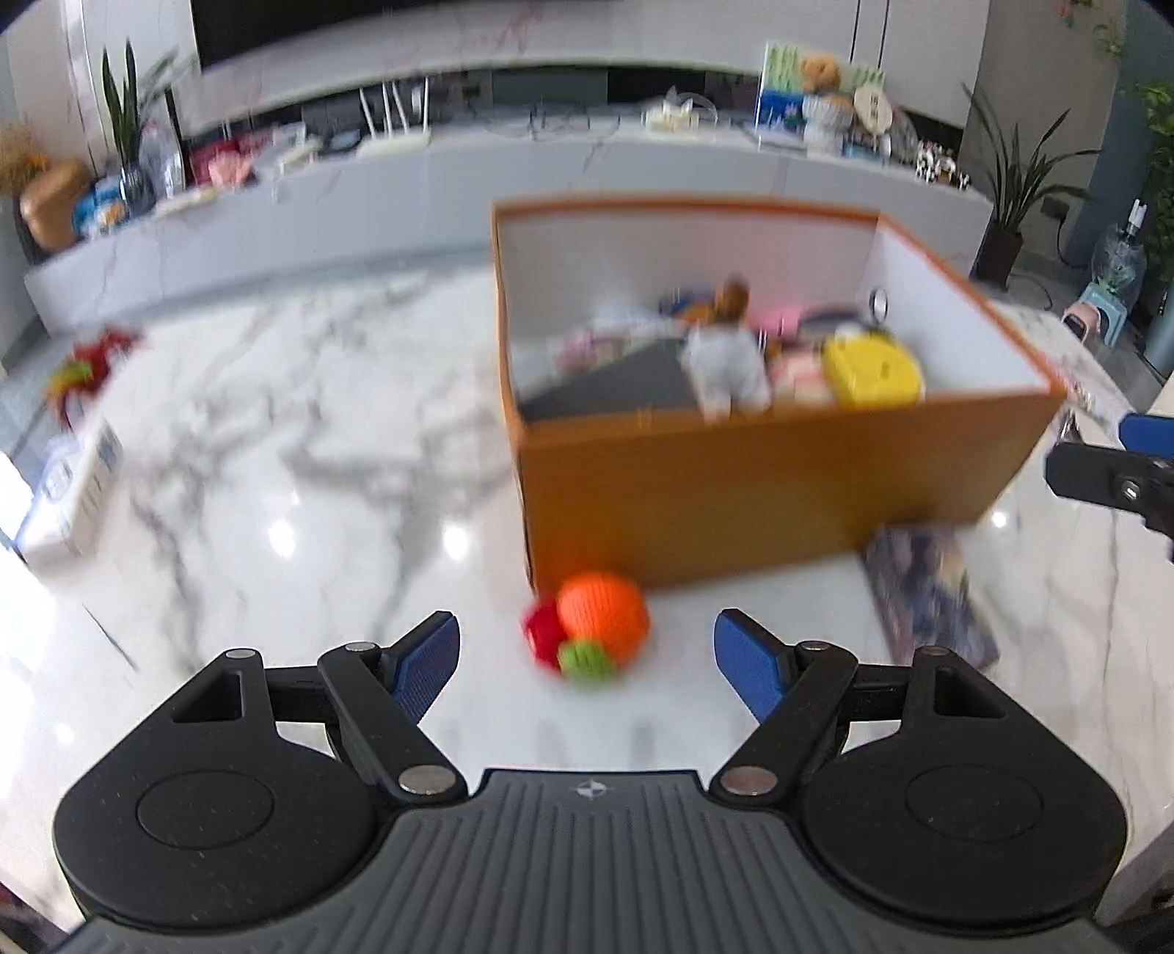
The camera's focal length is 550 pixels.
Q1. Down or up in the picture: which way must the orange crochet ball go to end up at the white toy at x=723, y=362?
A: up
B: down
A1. A

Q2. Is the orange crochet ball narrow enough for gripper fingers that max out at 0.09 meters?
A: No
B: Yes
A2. B

